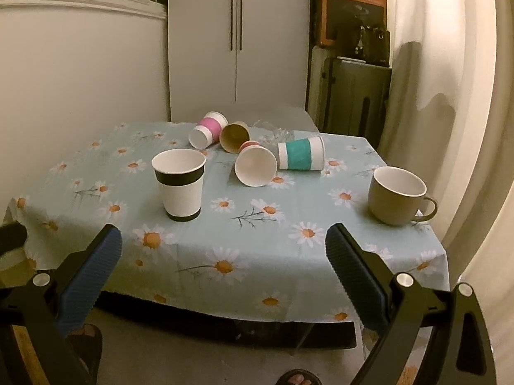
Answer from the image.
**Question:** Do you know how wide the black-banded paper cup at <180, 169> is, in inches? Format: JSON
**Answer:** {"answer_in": 2.4}

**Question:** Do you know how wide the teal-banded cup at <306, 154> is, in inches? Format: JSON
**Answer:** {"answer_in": 2.4}

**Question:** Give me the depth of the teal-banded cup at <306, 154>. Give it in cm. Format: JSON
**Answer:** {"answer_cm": 47.6}

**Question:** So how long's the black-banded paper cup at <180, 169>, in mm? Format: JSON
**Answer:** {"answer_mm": 107}

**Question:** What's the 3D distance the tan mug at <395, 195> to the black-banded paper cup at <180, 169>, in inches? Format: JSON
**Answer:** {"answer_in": 12.3}

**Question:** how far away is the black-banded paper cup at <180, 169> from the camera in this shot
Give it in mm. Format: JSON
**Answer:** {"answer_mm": 339}

